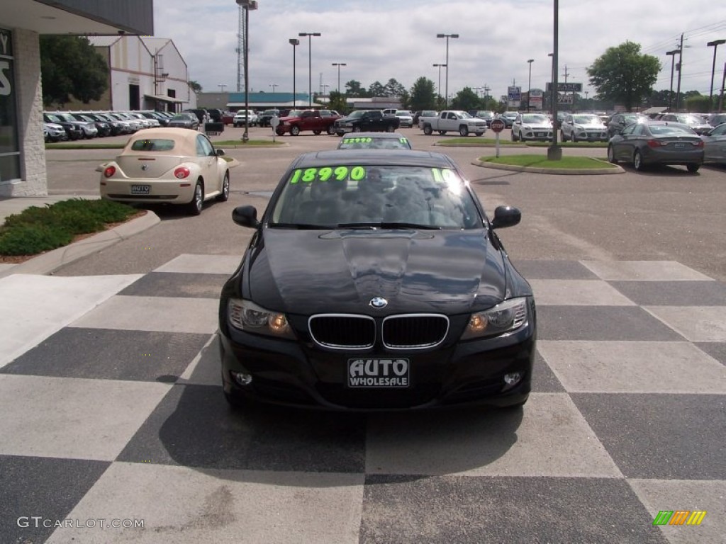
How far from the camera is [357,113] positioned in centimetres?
4797

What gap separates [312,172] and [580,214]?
857 centimetres

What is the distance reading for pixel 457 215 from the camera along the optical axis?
18.6ft

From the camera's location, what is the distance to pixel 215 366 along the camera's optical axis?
18.6 feet

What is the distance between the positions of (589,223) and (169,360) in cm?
877

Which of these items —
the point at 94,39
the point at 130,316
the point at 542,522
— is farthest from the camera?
the point at 94,39

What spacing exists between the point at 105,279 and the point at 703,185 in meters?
15.2

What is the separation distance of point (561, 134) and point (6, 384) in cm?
4237

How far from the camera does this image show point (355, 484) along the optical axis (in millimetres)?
3920

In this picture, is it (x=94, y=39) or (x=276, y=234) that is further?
(x=94, y=39)

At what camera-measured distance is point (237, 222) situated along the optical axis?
6.04 metres

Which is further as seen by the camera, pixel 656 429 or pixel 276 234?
pixel 276 234

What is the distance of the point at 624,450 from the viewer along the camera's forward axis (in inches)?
169

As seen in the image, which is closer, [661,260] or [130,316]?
[130,316]

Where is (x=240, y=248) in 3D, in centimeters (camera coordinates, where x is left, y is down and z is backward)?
(171, -33, -1041)

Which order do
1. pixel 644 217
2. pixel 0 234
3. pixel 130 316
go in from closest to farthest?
pixel 130 316 → pixel 0 234 → pixel 644 217

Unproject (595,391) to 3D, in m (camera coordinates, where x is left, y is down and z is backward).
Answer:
(-1.63, 0.83, -5.20)

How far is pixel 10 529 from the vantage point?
11.3 ft

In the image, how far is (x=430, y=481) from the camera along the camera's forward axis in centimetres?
394

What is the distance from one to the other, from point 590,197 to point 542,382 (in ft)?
37.6

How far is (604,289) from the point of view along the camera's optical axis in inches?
321

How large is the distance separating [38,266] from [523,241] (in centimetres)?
656

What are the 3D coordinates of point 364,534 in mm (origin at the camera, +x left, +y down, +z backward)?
(-8, 1216, -3447)
